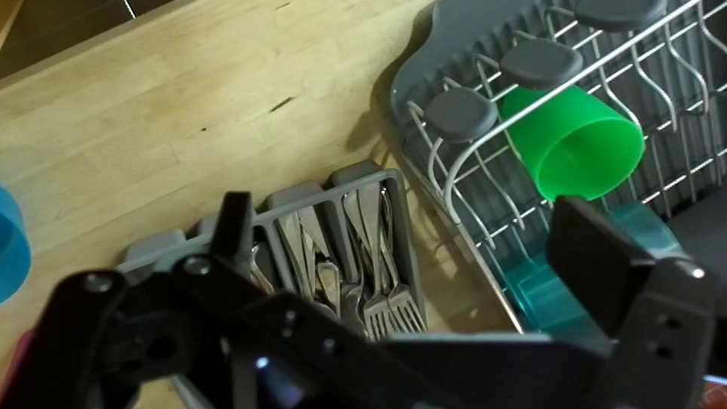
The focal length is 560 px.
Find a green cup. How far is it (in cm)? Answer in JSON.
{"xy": [560, 133], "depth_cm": 37.6}
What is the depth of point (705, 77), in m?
0.507
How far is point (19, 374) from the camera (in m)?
0.085
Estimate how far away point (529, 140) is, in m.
0.402
